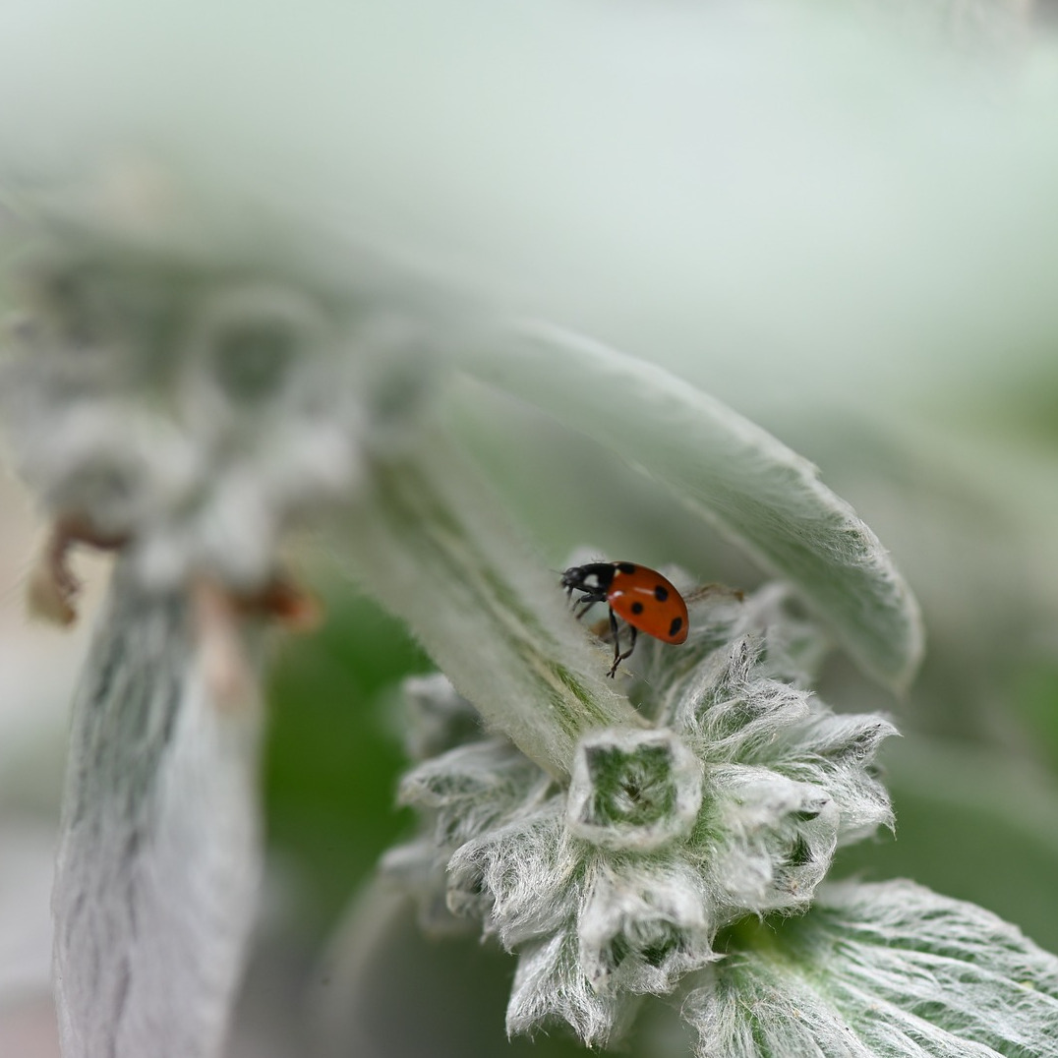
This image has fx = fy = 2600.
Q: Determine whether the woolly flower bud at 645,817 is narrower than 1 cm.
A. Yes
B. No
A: B. No
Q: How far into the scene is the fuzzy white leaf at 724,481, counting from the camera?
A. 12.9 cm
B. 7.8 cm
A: A. 12.9 cm
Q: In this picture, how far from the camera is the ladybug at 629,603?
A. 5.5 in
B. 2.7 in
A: A. 5.5 in
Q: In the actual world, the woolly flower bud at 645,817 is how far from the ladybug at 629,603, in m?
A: 0.015 m
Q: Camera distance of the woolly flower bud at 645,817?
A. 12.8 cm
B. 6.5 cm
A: A. 12.8 cm
